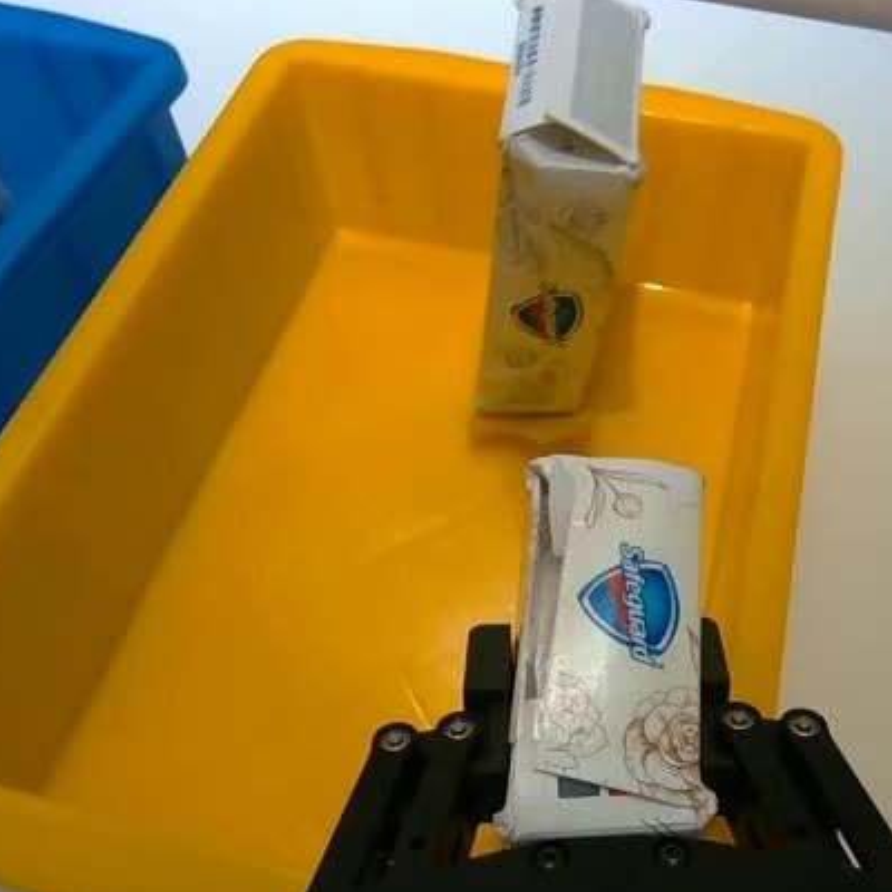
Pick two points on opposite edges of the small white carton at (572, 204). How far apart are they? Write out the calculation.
Actual span ≈ 3.1 cm
Edge pixels: (499, 198), (628, 210)
Span in the image = √((628 − 499)² + (210 − 198)²) = 130 px
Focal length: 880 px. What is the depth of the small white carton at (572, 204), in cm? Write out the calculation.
Distance from the camera = focal length × actual span / span in the image = 880 × 3.1 / 130 = 21.0 cm
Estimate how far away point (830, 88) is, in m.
0.371
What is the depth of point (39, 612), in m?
0.208
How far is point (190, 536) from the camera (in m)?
0.261
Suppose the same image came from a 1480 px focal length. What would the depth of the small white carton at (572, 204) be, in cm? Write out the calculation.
Distance from the camera = focal length × actual span / span in the image = 1480 × 3.1 / 130 = 35.3 cm
